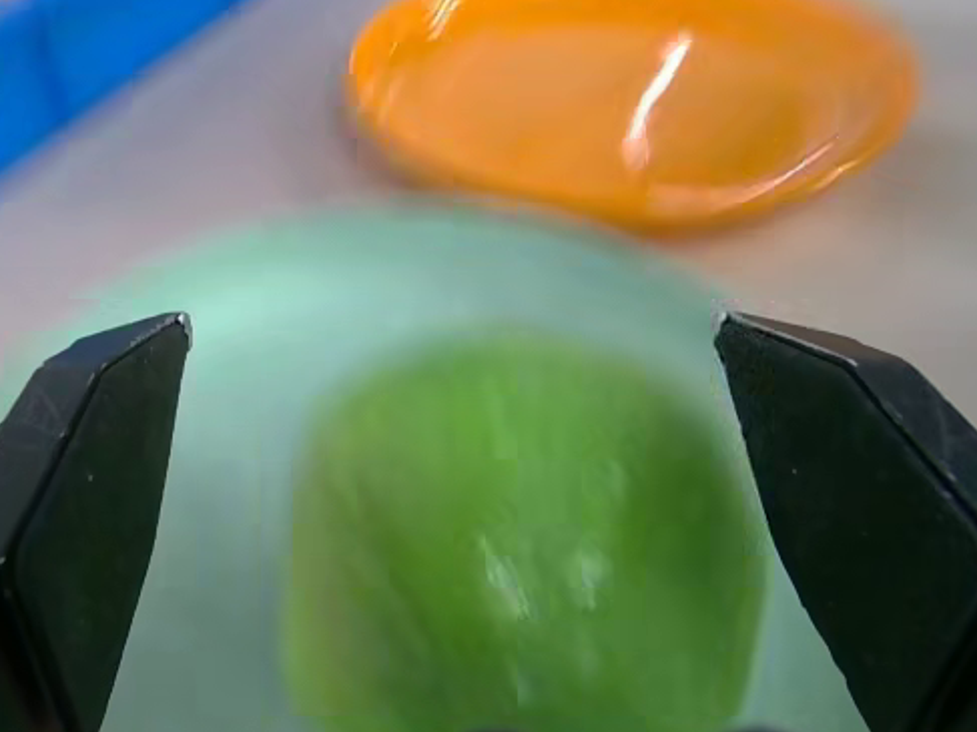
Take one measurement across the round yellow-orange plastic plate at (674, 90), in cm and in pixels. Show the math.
Real span ≈ 18.7 cm
Edge pixels: (352, 90), (915, 90)
Span in pixels = 915 - 352 = 563 px
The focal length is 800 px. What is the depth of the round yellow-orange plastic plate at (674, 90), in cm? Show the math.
Distance = focal length * real span / span in pixels = 800 * 18.7 / 563 = 26.6 cm
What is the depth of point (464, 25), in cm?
34.4
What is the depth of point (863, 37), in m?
0.287
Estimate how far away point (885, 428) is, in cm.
7.1
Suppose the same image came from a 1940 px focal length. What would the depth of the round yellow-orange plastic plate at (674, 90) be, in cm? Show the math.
Distance = focal length * real span / span in pixels = 1940 * 18.7 / 563 = 64.4 cm
